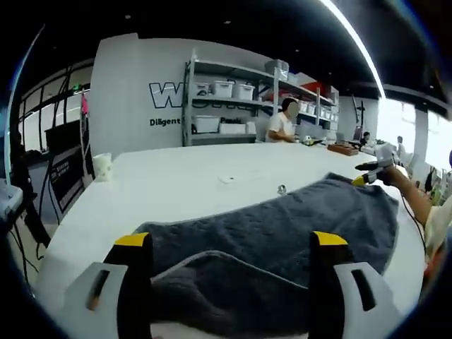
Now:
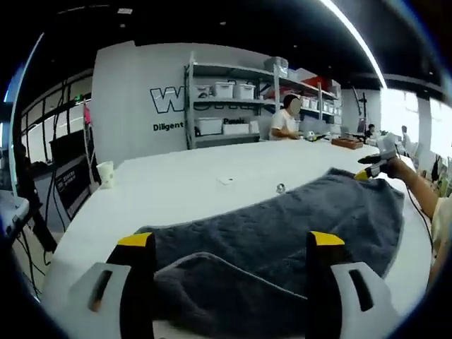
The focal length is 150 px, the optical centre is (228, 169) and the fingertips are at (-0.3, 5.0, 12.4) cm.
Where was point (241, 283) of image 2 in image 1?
[256, 280]
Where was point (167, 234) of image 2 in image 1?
[171, 231]
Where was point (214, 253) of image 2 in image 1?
[225, 251]
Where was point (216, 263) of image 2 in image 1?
[228, 262]
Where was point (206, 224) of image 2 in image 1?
[212, 222]
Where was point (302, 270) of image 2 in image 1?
[308, 268]
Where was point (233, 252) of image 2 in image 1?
[242, 250]
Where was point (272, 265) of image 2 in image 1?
[282, 263]
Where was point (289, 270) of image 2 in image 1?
[298, 267]
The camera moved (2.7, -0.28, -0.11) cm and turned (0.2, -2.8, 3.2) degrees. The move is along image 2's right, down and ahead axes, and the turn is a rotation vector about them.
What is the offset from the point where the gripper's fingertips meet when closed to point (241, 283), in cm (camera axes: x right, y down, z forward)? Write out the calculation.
Same point in image 1: (256, 280)
Lens distortion: too large to triangulate
Estimated depth ~ 12.8 cm
Right of the camera ~ 1.4 cm
Down from the camera ~ 12.5 cm
Offset = (right, down, depth) - fingertips = (1.4, 12.5, 12.8) - (-0.3, 5.0, 12.4) = (1.7, 7.5, 0.4) cm
Between the fingers? no
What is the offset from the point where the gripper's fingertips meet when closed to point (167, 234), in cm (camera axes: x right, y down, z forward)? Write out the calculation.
Same point in image 1: (171, 231)
Lens distortion: too large to triangulate
Estimated depth ~ 21.7 cm
Right of the camera ~ -10.1 cm
Down from the camera ~ 10.9 cm
Offset = (right, down, depth) - fingertips = (-10.1, 10.9, 21.7) - (-0.3, 5.0, 12.4) = (-9.8, 5.9, 9.3) cm
Between the fingers? no
